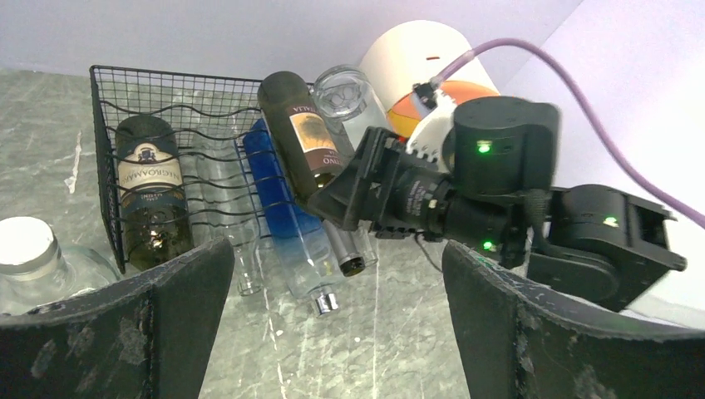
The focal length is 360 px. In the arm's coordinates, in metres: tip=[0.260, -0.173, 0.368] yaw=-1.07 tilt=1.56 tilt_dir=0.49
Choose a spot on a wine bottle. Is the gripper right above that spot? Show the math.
Wine bottle: pixel (304, 147)
Spot straight below the gripper: (217, 393)
Gap right in the picture ≈ 0.022 m
Gap up in the picture ≈ 0.240 m
Picture right, in the arm's axes = (cos(yaw), sin(yaw)) = (cos(-1.07), sin(-1.07)) = (0.480, -0.877)
Picture up, in the arm's axes = (-sin(yaw), cos(yaw)) = (0.877, 0.480)
Move = gap right * picture right + gap up * picture up = 0.022 * (0.480, -0.877) + 0.240 * (0.877, 0.480) = (0.221, 0.096) m
New position = tip + move = (0.260, -0.173) + (0.221, 0.096) = (0.481, -0.077) m
Distance to move = sqrt(0.221^2 + 0.096^2) = 0.241 m
Lined up (within 0.02 m)? 0.241 >= 0.02, so no
